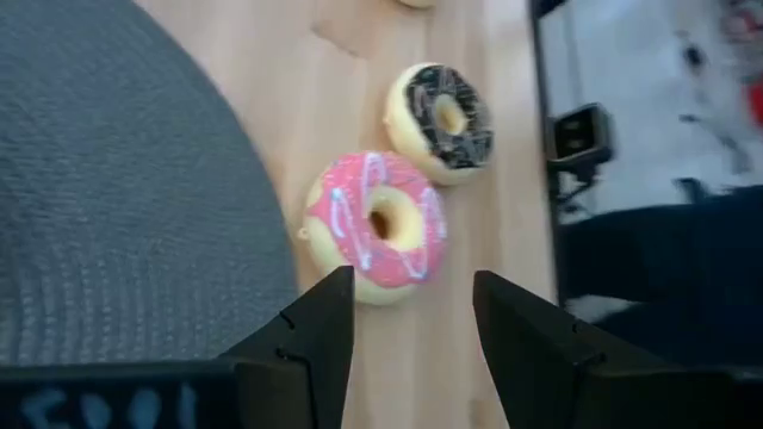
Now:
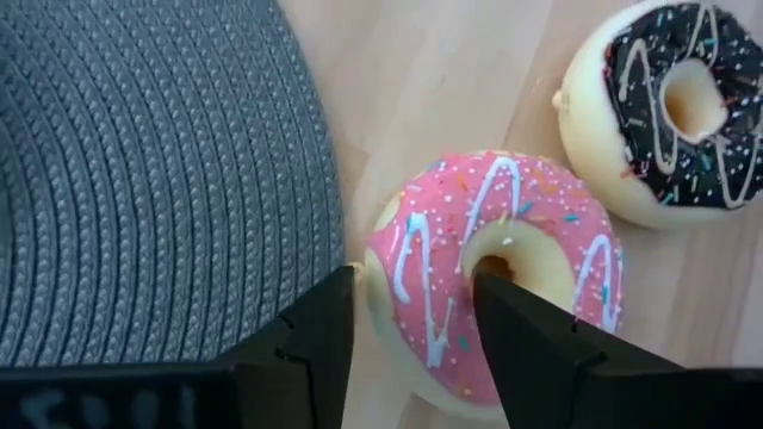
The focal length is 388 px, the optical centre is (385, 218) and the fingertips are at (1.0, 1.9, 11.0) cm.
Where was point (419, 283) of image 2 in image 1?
[346, 226]
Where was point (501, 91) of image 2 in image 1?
[350, 117]
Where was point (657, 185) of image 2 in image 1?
[446, 158]
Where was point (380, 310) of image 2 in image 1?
[327, 247]
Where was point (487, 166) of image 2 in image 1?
[364, 158]
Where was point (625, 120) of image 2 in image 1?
[423, 127]
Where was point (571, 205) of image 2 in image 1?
[409, 173]
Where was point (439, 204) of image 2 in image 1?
[345, 182]
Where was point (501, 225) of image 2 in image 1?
[379, 188]
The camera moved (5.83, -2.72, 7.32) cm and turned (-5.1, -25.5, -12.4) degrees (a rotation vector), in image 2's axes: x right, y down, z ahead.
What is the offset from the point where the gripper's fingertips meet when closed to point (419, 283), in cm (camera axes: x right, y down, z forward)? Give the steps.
Match in image 1: (346, 226)
Lens distortion: small
Without the rotation = (346, 226) rotated by (5.1, 25.5, 12.4) degrees = (526, 201)
Shift in x = 526 − 419 = 107 px
Pixels from centre = 526 − 385 = 141 px
Depth = (focal length × move right − pixels from centre × move ahead) / shift = (388 × 5.83 − 141 × 7.32) / 107 = (2262.04 − 1032.12) / 107 = 1229.92 / 107 = 11.5 cm
Right of the camera = (x − centre x) × depth / focal length = (419 − 385) × 11.5 / 388 = 1.0 cm
Down from the camera = (y − centre y) × depth / focal length = (283 − 218) × 11.5 / 388 = 1.9 cm
From the fingertips = (right, down, depth) − fingertips = (1.0, 1.9, 11.5) − (1.0, 1.9, 11.0) = (0.0, 0.0, 0.5) cm
Between the fingers? maybe
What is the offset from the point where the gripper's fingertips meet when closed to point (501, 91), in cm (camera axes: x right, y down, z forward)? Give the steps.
Match in image 1: (350, 117)
Lens distortion: small
Without the rotation = (350, 117) rotated by (5.1, 25.5, 12.4) degrees = (559, 84)
Shift in x = 559 − 501 = 58 px
Pixels from centre = 559 − 385 = 174 px
Depth = (focal length × move right − pixels from centre × move ahead) / shift = (388 × 5.83 − 174 × 7.32) / 58 = (2262.04 − 1273.68) / 58 = 988.36 / 58 = 17.0 cm
Right of the camera = (x − centre x) × depth / focal length = (501 − 385) × 17.0 / 388 = 5.1 cm
Down from the camera = (y − centre y) × depth / focal length = (91 − 218) × 17.0 / 388 = -5.6 cm
From the fingertips = (right, down, depth) − fingertips = (5.1, -5.6, 17.0) − (1.0, 1.9, 11.0) = (4.1, -7.5, 6.0) cm
Between the fingers? no
